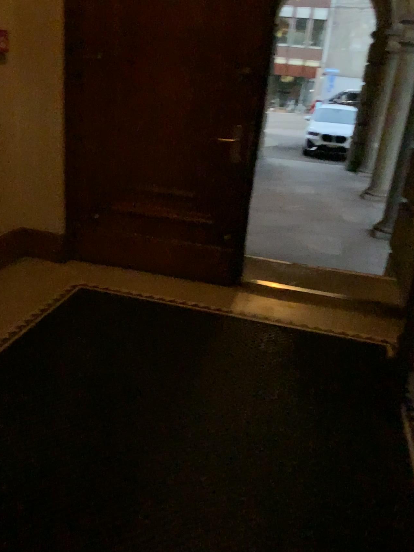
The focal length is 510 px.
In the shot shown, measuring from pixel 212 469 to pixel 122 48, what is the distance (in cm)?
267

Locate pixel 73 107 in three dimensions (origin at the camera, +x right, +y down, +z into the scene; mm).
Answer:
(-926, -1173, 3536)

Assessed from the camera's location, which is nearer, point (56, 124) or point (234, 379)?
point (234, 379)

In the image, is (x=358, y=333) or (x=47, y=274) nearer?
(x=358, y=333)

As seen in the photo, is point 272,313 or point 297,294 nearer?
point 272,313

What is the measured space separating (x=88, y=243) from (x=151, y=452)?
7.03 ft

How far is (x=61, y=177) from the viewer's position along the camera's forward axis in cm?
369

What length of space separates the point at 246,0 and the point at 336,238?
251cm

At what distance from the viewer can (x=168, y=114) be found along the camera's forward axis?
135 inches

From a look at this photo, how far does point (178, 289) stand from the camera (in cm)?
359

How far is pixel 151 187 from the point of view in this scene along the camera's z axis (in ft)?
11.9

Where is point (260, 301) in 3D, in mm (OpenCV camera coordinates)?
(367, 175, 3519)

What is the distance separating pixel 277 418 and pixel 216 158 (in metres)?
1.83

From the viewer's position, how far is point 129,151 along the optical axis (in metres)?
3.57

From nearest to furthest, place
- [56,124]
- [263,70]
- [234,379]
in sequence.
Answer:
[234,379], [263,70], [56,124]

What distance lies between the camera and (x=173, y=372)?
2621mm

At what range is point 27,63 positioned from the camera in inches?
135

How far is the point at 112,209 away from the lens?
148 inches

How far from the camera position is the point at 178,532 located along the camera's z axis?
1713 millimetres

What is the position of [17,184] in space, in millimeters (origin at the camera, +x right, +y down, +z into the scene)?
(-1369, -659, 3685)

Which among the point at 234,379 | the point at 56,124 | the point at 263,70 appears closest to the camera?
the point at 234,379

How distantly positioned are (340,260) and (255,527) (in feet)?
9.97

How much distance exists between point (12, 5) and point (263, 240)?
2.67m
